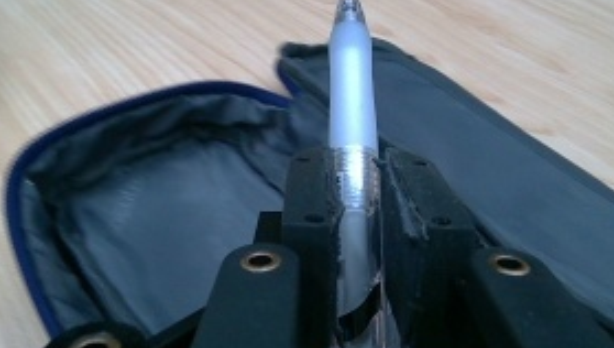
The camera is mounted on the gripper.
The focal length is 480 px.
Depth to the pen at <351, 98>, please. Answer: 11.4 cm
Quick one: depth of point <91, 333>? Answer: 6.1 cm
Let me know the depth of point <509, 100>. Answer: 27.8 cm
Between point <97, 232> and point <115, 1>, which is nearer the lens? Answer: point <97, 232>
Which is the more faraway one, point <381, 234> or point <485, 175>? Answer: point <485, 175>
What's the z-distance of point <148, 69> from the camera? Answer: 28.3 cm
